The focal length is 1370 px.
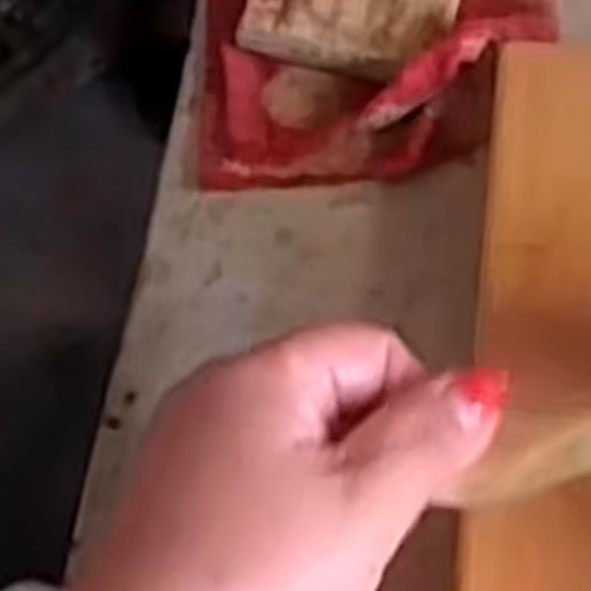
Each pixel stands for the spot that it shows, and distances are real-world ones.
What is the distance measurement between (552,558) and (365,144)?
0.537 ft

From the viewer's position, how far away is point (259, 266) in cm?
44.8

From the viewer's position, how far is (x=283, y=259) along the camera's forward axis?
1.469 feet

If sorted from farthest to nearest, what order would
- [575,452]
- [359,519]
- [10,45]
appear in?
[10,45]
[575,452]
[359,519]

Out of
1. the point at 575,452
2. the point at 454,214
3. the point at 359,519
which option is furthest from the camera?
the point at 454,214

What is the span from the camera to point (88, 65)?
38.91 inches

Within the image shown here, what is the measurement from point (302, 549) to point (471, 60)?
8.41 inches

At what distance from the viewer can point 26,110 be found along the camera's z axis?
0.979 meters

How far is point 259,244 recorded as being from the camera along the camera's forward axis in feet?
1.478

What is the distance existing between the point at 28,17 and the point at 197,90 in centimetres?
49.8

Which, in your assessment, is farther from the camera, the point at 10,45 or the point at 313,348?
the point at 10,45

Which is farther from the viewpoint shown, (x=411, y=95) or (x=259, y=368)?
(x=411, y=95)

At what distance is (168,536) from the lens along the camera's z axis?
0.288m

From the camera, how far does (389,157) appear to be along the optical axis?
452mm

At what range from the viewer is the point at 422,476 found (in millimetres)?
311

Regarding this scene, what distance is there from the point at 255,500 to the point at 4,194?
0.739 m

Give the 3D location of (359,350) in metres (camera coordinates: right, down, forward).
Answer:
(0.016, 0.013, 0.335)

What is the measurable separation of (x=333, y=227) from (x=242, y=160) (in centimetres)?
4.2

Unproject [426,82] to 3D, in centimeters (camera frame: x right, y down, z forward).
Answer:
(4.3, -7.1, 45.0)

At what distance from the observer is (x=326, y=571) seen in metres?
0.292

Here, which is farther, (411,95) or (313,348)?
(411,95)

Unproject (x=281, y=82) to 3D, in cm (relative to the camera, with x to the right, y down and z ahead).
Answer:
(-0.5, -7.4, 47.2)
